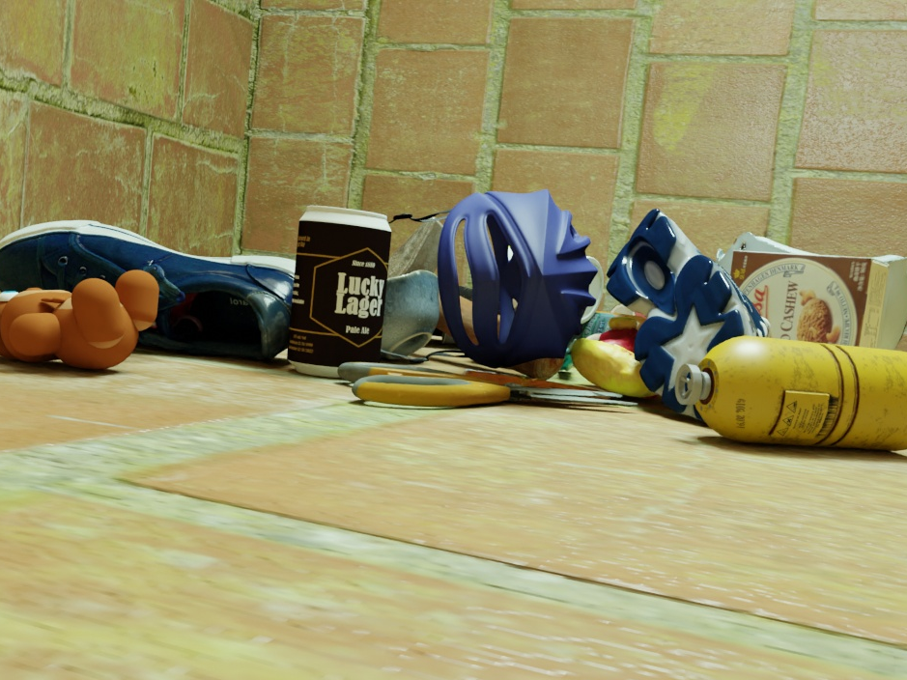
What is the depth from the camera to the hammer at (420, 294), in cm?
91.8
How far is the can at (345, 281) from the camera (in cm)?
70.0
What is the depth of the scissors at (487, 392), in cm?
65.3
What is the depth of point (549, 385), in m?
0.738
